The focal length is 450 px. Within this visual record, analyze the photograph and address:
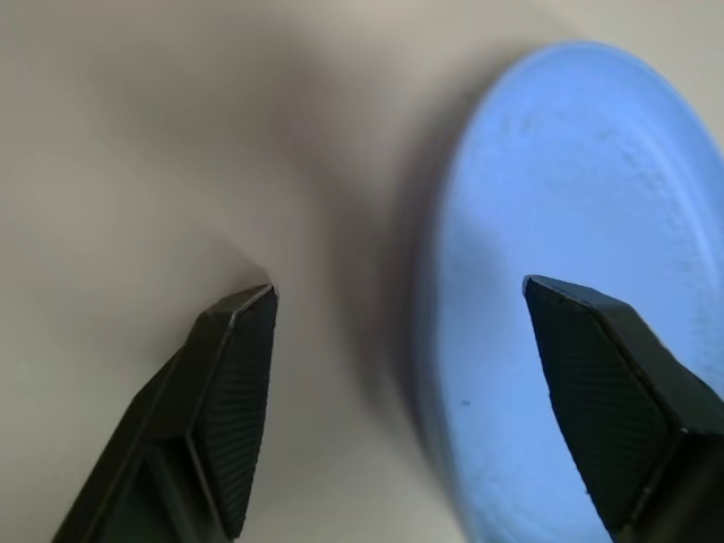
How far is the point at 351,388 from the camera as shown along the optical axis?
0.109m

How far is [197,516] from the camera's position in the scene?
6.2 centimetres

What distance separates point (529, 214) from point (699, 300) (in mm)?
120

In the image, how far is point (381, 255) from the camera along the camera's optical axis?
0.120 metres

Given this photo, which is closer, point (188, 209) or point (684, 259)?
point (188, 209)

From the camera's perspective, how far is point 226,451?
2.66 inches

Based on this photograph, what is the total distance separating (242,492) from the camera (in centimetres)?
7.5

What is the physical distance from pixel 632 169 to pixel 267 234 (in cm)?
16.5

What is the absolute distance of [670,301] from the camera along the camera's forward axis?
194 millimetres

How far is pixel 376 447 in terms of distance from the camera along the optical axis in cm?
10.8

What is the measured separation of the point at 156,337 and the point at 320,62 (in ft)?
0.269

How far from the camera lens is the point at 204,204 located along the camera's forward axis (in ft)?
0.328

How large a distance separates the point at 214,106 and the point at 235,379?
0.218ft

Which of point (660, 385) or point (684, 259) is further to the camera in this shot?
point (684, 259)

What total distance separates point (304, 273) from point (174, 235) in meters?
0.031

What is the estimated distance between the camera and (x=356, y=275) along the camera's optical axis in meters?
0.116

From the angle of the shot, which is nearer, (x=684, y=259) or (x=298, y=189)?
(x=298, y=189)

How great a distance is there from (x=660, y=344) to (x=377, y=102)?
0.307 ft

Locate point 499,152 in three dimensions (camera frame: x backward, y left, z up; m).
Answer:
(-0.142, -0.046, 0.038)

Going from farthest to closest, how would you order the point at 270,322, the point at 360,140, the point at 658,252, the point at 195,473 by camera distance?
the point at 658,252 → the point at 360,140 → the point at 270,322 → the point at 195,473

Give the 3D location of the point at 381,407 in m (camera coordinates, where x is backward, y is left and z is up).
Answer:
(-0.112, -0.006, -0.034)

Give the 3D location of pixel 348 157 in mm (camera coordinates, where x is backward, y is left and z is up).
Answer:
(-120, 2, 30)

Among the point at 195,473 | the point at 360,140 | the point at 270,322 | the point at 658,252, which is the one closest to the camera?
the point at 195,473
